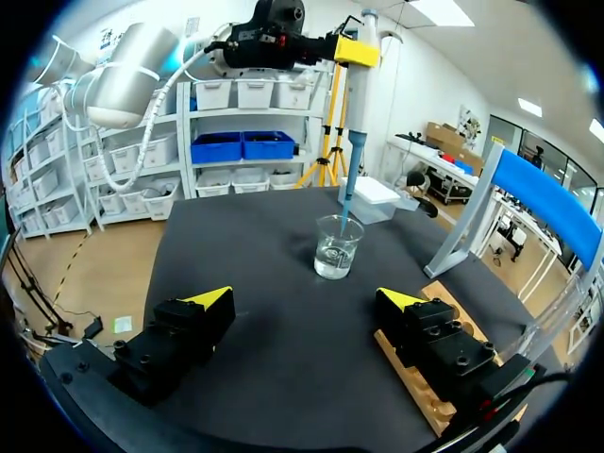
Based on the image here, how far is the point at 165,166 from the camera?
131.0 cm

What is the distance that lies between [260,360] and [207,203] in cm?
39.2

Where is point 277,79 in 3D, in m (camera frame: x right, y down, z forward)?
(-0.216, -1.079, 1.238)

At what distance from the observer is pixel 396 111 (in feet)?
7.579

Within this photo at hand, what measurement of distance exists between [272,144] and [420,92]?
256.4 cm

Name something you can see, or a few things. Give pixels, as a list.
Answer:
- beaker [338, 245]

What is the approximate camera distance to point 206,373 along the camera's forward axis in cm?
15.2

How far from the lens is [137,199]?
1.291 m

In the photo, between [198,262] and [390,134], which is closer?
[198,262]

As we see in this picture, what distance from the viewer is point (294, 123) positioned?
6.538ft

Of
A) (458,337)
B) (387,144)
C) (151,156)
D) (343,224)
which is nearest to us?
(458,337)

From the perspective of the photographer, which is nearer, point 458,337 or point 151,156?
point 458,337

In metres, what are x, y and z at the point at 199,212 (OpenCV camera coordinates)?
(-0.248, -0.019, 0.417)

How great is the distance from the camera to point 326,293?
277 mm

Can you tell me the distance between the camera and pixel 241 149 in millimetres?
1438

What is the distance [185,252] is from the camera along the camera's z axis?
30.6cm

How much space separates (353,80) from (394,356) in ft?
1.006

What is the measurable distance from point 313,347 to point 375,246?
0.786 feet
